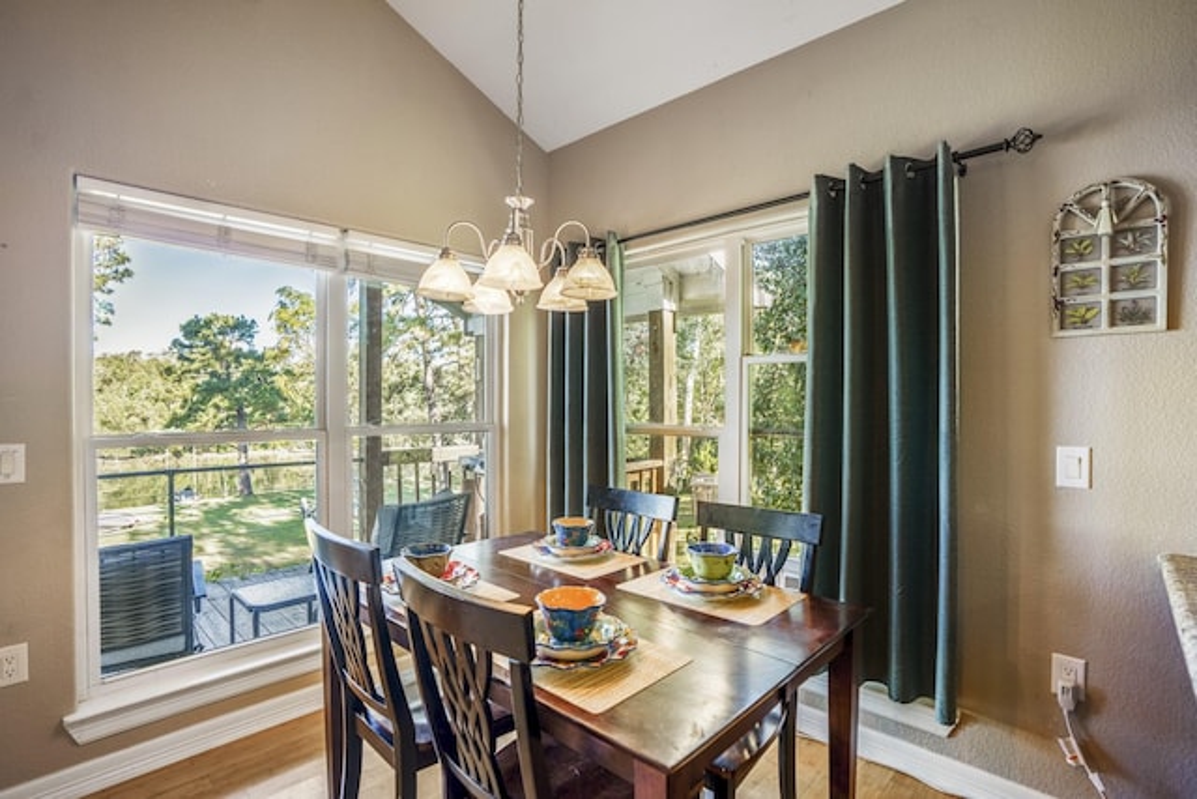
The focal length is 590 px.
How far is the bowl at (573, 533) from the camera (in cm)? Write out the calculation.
Opposite edges: (552, 526), (593, 526)
Actual size ≈ 14.0 cm
Apparent size = 593 - 552 = 41 px
Depth = focal length · actual size / apparent size = 590 · 14.0 / 41 = 201.5 cm
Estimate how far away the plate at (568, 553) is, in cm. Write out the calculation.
Opposite edges: (535, 549), (612, 548)
Actual size ≈ 25.8 cm
Apparent size = √((612 - 535)² + (549 - 548)²) = 77 px
Depth = focal length · actual size / apparent size = 590 · 25.8 / 77 = 197.7 cm
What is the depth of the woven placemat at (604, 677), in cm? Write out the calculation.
Opposite edges: (548, 694), (689, 657)
Actual size ≈ 29.1 cm
Apparent size = √((689 - 548)² + (694 - 657)²) = 146 px
Depth = focal length · actual size / apparent size = 590 · 29.1 / 146 = 117.6 cm
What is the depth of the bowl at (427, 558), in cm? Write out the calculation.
Opposite edges: (402, 554), (451, 554)
Actual size ≈ 13.5 cm
Apparent size = 451 - 402 = 49 px
Depth = focal length · actual size / apparent size = 590 · 13.5 / 49 = 162.6 cm
